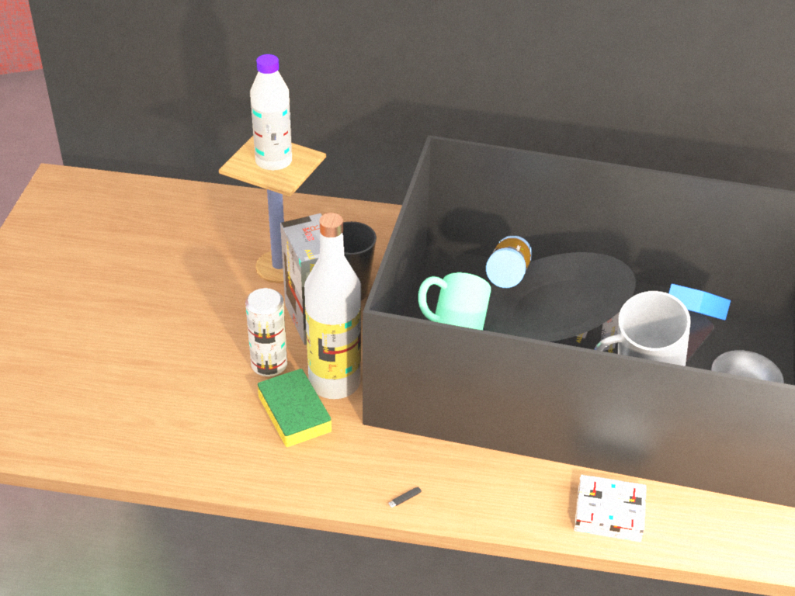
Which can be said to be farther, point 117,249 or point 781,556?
point 117,249

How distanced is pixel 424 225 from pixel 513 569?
37.04 inches

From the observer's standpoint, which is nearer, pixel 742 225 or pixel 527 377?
pixel 527 377

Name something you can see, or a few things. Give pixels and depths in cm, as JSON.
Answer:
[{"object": "plug", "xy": [404, 497], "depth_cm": 158.3}]

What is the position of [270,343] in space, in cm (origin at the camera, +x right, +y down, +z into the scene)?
(-18.0, 6.4, 169.1)

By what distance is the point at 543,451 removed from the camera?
1629 mm

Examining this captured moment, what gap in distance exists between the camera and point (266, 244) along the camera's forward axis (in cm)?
195.8

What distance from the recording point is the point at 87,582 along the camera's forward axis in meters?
2.463

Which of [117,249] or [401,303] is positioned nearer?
[401,303]

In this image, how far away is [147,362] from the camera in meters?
1.758

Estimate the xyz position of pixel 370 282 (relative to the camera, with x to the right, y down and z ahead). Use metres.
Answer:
(-0.043, -0.025, 1.896)

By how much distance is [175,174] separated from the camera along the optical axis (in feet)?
7.235

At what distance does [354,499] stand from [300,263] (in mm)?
338

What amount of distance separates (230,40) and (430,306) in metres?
0.567

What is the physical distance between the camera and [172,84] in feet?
6.784

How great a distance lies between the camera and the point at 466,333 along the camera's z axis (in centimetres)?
151.1

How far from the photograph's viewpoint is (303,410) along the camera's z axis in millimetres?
1658

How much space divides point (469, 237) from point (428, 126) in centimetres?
23.9
